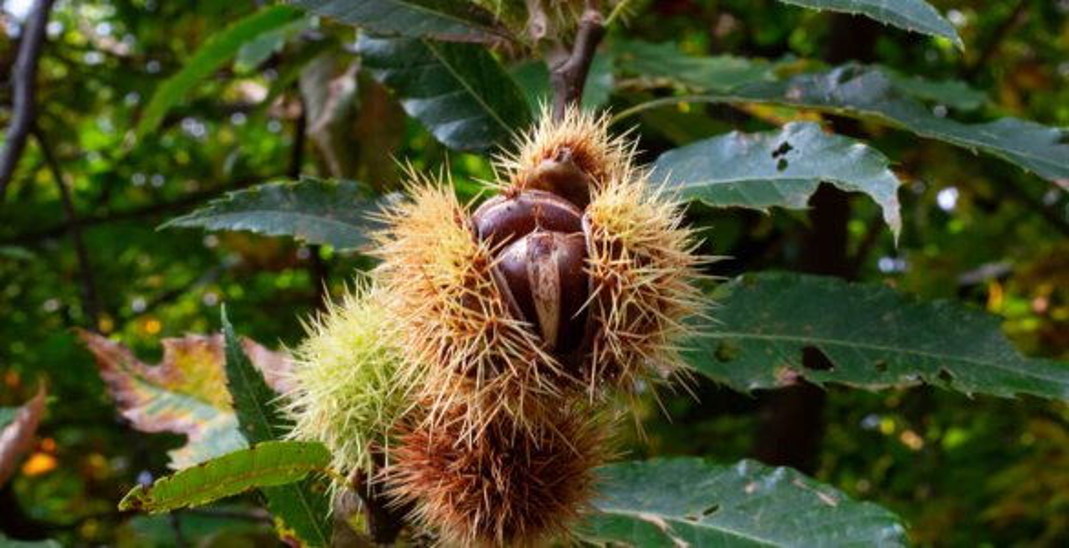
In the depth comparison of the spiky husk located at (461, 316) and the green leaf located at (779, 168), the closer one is the spiky husk.
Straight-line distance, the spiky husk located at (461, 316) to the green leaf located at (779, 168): 117 mm.
